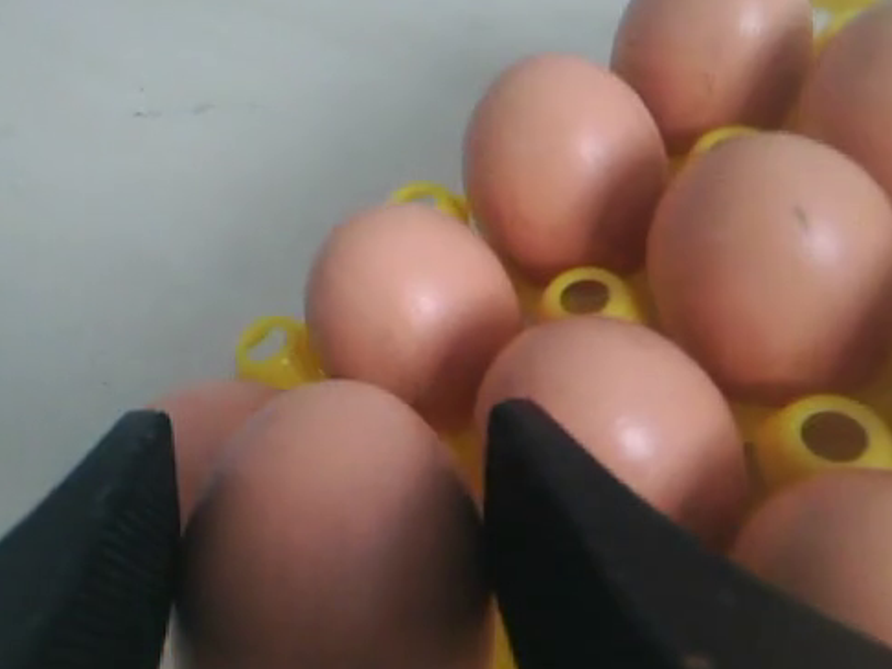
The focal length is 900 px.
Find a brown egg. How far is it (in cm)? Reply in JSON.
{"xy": [337, 543], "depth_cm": 10.4}
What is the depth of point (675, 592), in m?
0.07
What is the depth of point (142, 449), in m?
0.10
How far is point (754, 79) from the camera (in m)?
0.20
